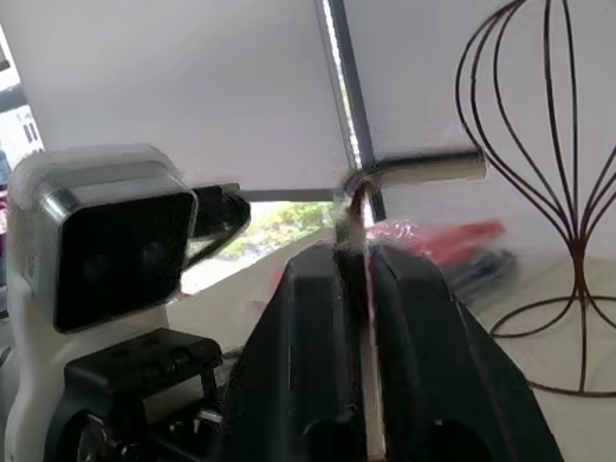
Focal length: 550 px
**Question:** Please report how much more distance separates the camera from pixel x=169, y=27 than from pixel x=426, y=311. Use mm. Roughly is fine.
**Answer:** 982 mm

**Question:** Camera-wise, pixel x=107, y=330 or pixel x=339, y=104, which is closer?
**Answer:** pixel x=107, y=330

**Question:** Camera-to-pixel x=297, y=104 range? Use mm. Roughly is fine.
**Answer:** 951 mm

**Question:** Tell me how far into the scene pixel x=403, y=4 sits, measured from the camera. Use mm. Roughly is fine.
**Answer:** 743 mm

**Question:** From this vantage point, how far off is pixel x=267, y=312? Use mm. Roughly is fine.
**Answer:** 80 mm

